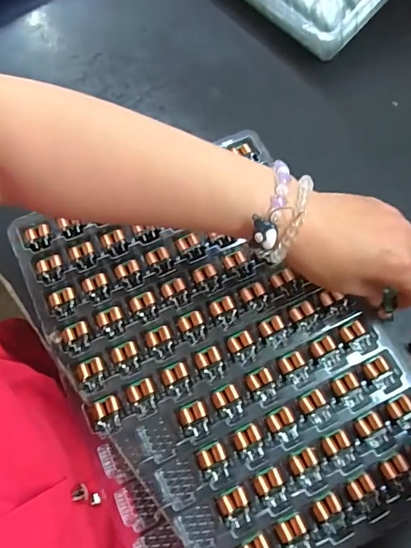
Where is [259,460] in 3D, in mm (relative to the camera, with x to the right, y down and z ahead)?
(38, 132, 271)

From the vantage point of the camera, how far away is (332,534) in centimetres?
25.1

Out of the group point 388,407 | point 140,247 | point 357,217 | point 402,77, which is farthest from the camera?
point 402,77

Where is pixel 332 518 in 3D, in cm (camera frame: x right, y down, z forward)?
(8.5, 16.6, 25.6)

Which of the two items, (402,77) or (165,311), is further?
(402,77)

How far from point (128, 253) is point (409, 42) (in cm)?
39.0

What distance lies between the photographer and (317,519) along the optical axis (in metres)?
0.26

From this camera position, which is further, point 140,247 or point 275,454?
point 140,247

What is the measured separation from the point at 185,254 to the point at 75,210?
0.359ft

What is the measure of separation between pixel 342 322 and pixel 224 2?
0.40 metres

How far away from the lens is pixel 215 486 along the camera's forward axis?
266mm

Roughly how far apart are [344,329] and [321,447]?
0.09 m

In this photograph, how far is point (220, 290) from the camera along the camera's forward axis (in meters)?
0.32

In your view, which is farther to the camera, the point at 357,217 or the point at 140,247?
the point at 140,247

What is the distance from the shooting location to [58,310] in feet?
1.04

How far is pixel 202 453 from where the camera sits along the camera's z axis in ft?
0.90

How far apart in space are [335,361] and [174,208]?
0.554ft

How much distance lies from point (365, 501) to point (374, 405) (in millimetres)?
65

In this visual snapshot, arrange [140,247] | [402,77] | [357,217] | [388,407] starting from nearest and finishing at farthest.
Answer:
[357,217], [388,407], [140,247], [402,77]

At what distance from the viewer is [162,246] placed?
1.113 feet

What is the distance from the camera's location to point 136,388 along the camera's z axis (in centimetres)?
29.5

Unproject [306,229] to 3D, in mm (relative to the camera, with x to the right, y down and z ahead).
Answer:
(63, -28, 245)

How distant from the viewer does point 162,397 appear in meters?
0.29
